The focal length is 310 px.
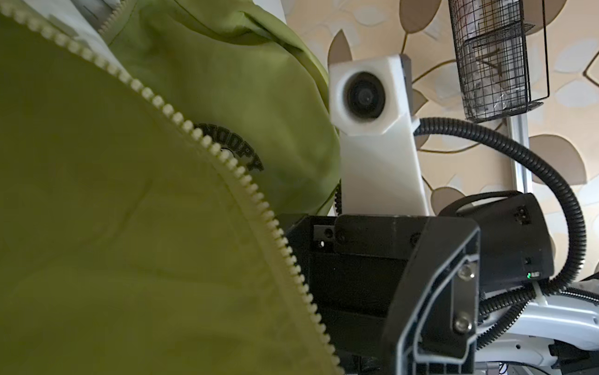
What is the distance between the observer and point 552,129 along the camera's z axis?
56.8 cm

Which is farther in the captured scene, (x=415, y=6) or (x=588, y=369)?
(x=415, y=6)

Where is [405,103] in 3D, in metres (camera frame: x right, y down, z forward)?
(0.061, -0.043, 0.172)

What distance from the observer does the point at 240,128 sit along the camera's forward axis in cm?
26.5

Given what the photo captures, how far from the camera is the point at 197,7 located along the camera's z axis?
0.917ft

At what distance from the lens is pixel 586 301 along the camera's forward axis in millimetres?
285

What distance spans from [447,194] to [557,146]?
23.0cm

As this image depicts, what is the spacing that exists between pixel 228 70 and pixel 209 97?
0.025 metres

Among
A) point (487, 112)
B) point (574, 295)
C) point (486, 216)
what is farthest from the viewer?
point (487, 112)

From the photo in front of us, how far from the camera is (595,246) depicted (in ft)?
1.887

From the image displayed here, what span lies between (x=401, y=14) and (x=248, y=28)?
0.476 m

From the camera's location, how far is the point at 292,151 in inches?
11.03

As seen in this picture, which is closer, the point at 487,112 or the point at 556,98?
the point at 487,112

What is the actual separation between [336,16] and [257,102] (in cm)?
51.4

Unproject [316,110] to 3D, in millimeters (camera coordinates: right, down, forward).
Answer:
(17, -62, 281)

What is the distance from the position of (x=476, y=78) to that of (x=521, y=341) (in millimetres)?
390

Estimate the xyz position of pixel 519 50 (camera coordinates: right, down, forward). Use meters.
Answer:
(0.385, -0.223, 0.512)

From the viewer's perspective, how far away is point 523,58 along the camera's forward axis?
49.5 centimetres

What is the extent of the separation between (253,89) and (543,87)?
594 mm

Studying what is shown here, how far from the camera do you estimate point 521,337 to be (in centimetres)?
36.2

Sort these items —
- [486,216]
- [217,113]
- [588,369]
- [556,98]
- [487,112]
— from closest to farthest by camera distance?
[486,216] → [217,113] → [588,369] → [487,112] → [556,98]

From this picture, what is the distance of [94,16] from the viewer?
246mm
